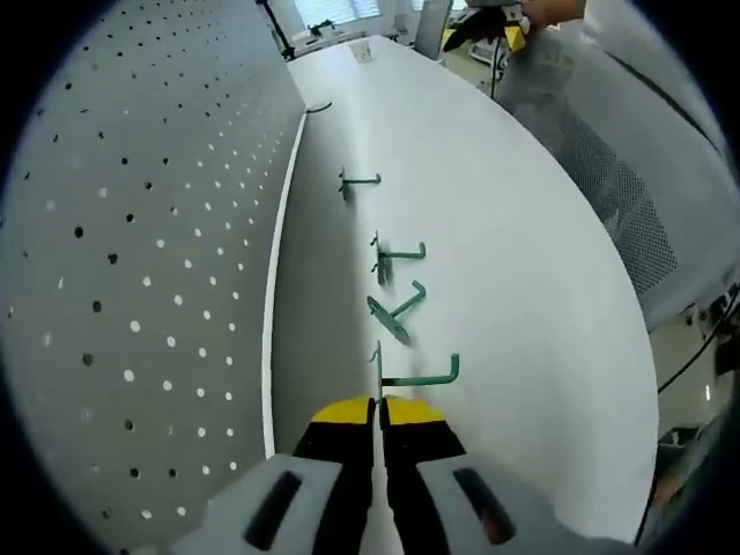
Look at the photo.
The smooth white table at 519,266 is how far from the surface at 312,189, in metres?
The distance is about 0.243 metres.
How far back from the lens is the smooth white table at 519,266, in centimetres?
It's about 17.7 centimetres away.
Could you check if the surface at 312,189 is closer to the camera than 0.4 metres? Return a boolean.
True
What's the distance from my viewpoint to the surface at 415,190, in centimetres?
Close to 23.8 centimetres.
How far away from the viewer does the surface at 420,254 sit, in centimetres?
It's about 20.1 centimetres away.
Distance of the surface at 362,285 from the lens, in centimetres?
Roughly 20.4 centimetres.
